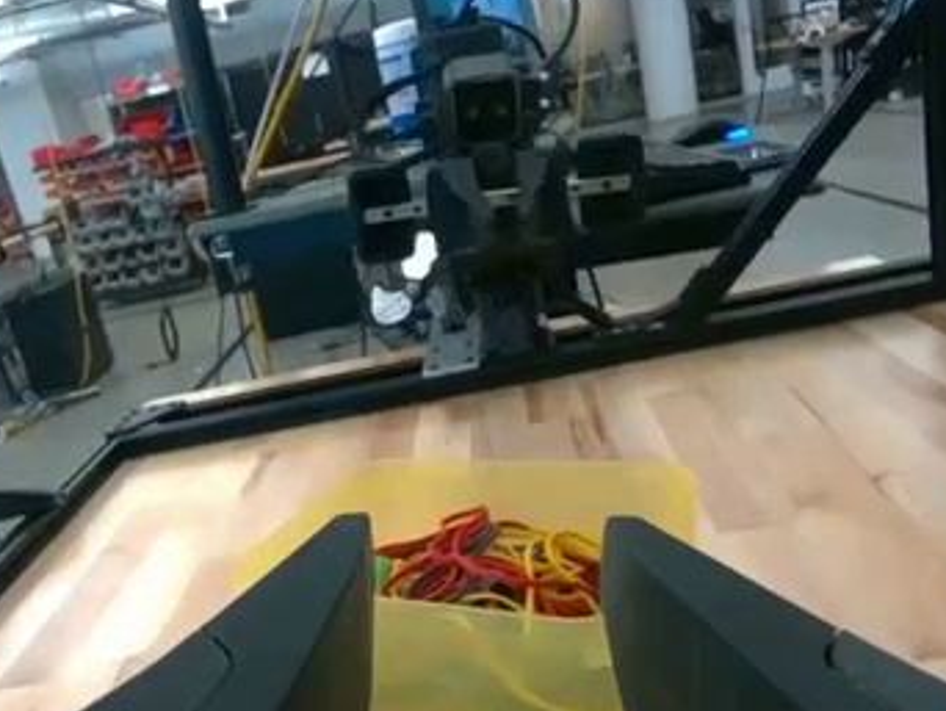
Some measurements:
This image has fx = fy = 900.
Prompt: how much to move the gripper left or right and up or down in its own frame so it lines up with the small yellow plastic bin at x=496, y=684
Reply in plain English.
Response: The in-plane displacement from the gripper axis to the small yellow plastic bin at x=496, y=684 amounts to 1.8 cm right and 13.3 cm down.

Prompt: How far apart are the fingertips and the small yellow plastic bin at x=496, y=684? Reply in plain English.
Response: The gap from the gripper tips to the small yellow plastic bin at x=496, y=684 is around 20.0 cm.

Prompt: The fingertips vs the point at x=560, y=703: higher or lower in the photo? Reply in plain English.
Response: In the photo, the fingertips appear higher than the point at x=560, y=703.

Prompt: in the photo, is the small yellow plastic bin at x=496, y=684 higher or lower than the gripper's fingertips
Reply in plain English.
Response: The small yellow plastic bin at x=496, y=684 is lower in the photo.

